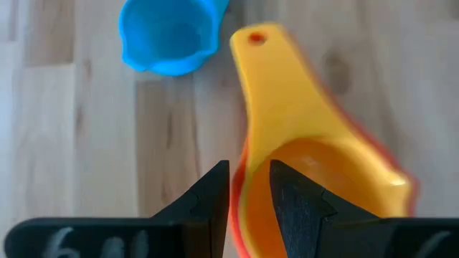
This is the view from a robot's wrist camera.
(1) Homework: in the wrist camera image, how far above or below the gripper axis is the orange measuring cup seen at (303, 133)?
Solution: Up by 1.8 centimetres
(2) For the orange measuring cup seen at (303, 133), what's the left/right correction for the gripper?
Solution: Right by 2.4 centimetres
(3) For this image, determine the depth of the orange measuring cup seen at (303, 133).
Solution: 10.7 centimetres
